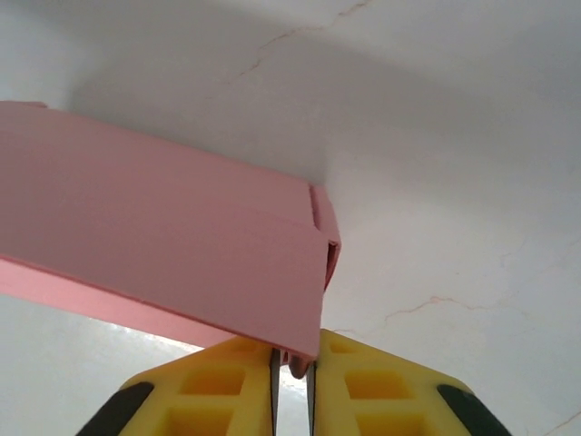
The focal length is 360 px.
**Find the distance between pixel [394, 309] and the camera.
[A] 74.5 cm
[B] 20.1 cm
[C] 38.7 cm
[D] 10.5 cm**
[B]

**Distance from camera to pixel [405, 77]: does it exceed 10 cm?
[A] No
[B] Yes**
[B]

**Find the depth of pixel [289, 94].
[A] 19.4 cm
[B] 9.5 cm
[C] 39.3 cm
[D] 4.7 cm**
[A]

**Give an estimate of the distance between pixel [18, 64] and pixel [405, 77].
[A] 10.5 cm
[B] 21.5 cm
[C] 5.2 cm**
[B]

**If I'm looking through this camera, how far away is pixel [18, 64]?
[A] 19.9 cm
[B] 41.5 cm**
[A]

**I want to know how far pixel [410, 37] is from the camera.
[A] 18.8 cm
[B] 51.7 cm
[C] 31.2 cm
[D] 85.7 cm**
[A]

